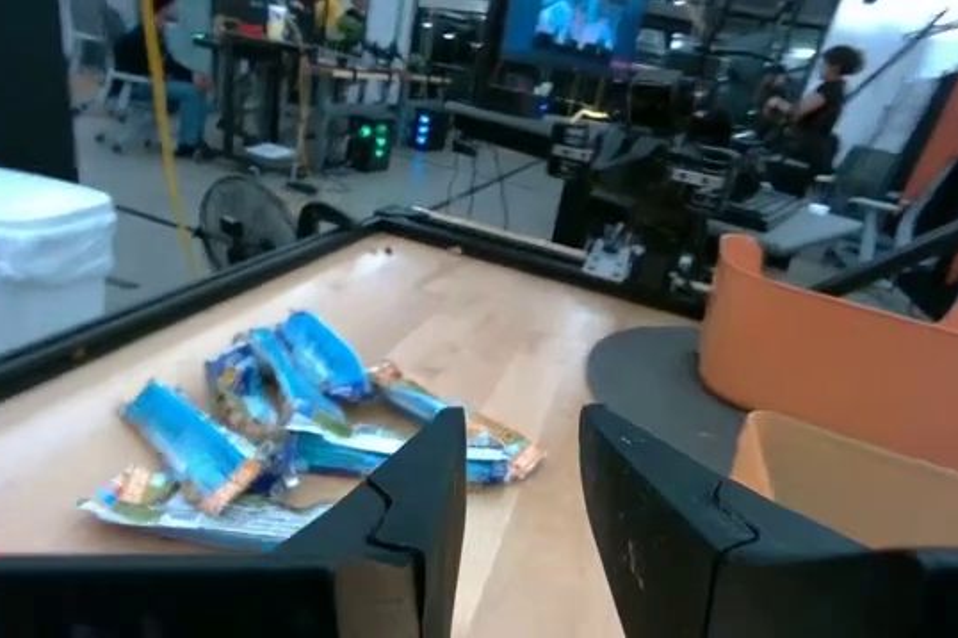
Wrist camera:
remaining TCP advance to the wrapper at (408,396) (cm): 24.9
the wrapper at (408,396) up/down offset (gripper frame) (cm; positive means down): 12.1
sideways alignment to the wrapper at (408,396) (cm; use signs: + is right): -4.9
